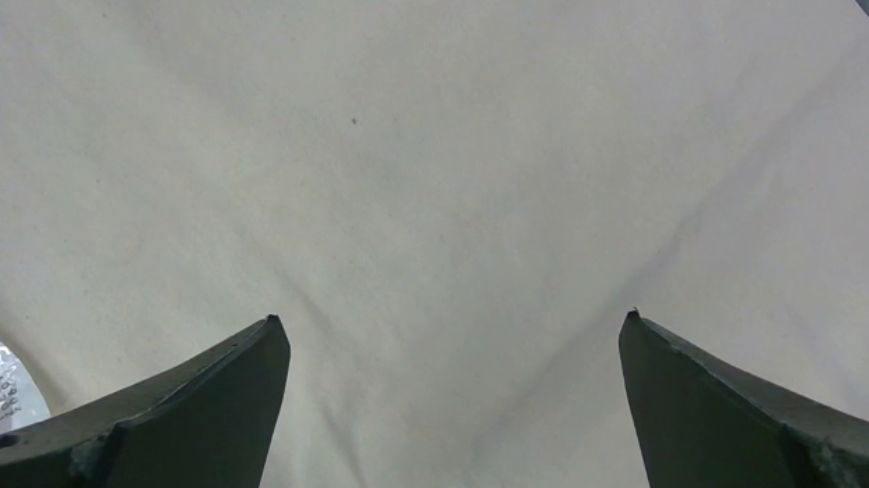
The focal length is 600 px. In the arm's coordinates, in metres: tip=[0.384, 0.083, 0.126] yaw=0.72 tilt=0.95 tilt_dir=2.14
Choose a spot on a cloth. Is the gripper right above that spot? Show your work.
Cloth: at (438, 139)
Where the gripper would land: (401, 313)
Offset right in the image ≈ 0.016 m
Offset up in the image ≈ 0.076 m
Image right, in the arm's axes = (cos(yaw), sin(yaw)) = (cos(0.72), sin(0.72)) = (0.752, 0.659)
Image up, in the arm's axes = (-sin(yaw), cos(yaw)) = (-0.659, 0.752)
Move = offset right · image right + offset up · image up = 0.016 · (0.752, 0.659) + 0.076 · (-0.659, 0.752) = (-0.038, 0.068) m
Goal = tip + move = (0.384, 0.083) + (-0.038, 0.068) = (0.346, 0.151) m
Distance to move = √((-0.038)² + 0.068²) = 0.078 m
Lined up (within 0.02 m)? 0.078 ≥ 0.02, so no
